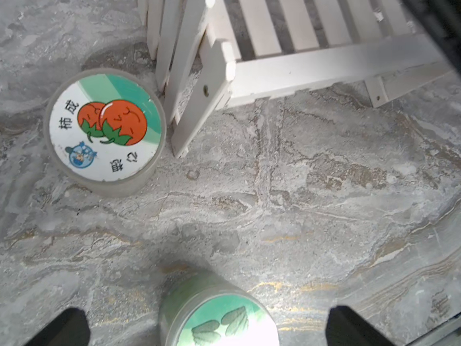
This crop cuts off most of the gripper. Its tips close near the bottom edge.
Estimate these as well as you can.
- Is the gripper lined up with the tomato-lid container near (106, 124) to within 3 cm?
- no
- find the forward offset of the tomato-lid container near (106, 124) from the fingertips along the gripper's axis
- 12.1 cm.
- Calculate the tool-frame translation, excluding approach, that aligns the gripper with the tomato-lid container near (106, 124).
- 7.2 cm left, 3.1 cm up.
